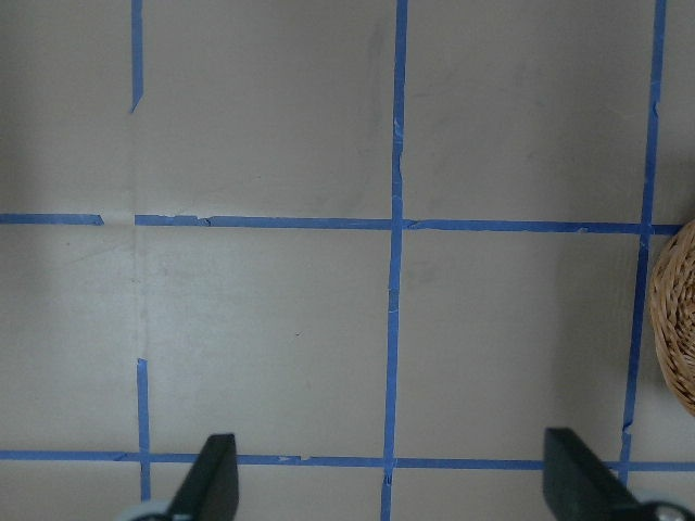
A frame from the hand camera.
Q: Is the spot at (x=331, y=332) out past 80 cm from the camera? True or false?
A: false
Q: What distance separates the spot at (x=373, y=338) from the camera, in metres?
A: 0.490
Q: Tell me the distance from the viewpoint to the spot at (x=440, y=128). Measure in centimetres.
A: 46.8
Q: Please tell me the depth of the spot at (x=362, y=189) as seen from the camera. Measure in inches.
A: 18.7
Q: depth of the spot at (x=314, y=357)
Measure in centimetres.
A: 49.2
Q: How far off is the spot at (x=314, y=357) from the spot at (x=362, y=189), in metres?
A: 0.169
